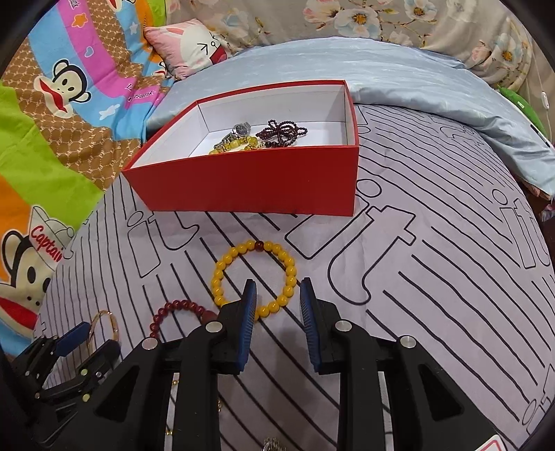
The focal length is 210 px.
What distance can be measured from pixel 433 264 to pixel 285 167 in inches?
5.14

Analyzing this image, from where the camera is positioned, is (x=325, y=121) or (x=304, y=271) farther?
(x=325, y=121)

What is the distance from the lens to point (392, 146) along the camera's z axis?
21.5cm

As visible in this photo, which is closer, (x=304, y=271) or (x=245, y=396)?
(x=245, y=396)

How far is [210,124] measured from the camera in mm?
307

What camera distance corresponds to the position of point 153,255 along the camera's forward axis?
184mm

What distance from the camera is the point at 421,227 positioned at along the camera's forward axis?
149 mm

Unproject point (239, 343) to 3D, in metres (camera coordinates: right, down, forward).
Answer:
(-0.015, 0.041, 0.072)

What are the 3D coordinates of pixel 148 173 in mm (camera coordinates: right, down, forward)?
(-121, -56, 169)

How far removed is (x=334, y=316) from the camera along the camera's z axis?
0.086 meters

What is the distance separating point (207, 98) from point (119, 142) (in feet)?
0.949

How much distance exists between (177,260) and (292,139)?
0.187 metres

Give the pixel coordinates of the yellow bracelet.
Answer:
(255,278)

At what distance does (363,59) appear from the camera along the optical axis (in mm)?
440

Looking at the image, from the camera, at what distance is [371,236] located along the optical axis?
0.508 ft

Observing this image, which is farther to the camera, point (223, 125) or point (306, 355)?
point (223, 125)

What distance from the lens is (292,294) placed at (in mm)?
140

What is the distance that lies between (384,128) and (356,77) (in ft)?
0.537
